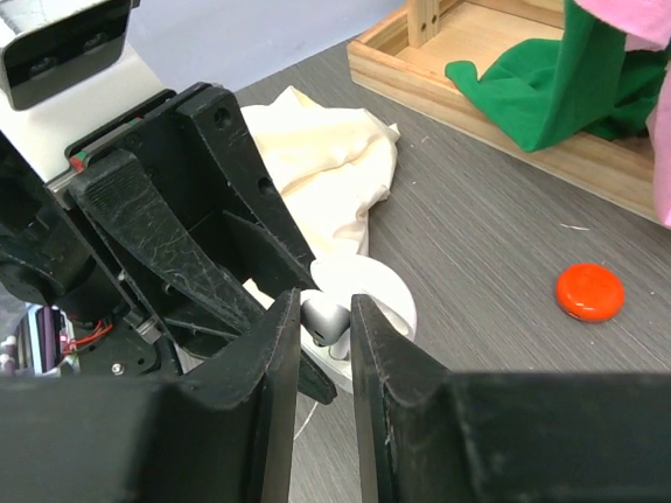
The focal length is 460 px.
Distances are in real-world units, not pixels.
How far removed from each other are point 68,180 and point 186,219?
1.89 inches

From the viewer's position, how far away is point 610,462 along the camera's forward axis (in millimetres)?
30

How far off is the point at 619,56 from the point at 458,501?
0.41 meters

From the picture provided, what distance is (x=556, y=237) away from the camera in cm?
41.8

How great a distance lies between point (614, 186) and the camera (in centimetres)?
41.4

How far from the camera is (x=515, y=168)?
47.2 centimetres

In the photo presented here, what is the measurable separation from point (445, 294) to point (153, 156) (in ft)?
0.97

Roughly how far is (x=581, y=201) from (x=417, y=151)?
0.570ft

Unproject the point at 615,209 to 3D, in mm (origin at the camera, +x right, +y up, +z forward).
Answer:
(260, 39, 424)

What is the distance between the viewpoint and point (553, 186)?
0.45 meters

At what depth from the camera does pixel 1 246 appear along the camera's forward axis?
0.31m

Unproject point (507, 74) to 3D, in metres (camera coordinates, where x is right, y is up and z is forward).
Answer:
(0.194, 0.201, 0.516)

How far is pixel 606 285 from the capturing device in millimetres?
363

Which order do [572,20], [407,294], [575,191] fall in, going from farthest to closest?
1. [575,191]
2. [572,20]
3. [407,294]

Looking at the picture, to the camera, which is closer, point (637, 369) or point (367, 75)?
point (637, 369)

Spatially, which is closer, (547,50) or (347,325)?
(347,325)

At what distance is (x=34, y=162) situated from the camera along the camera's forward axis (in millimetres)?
155

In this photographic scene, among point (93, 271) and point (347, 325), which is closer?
point (347, 325)

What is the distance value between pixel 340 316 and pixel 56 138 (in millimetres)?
117

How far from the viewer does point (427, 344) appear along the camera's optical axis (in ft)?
1.25

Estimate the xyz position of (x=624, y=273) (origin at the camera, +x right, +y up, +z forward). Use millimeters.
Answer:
(245, -19, 387)

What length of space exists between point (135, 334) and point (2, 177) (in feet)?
0.70

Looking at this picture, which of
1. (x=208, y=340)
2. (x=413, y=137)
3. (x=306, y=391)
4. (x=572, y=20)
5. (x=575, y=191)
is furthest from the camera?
(x=413, y=137)
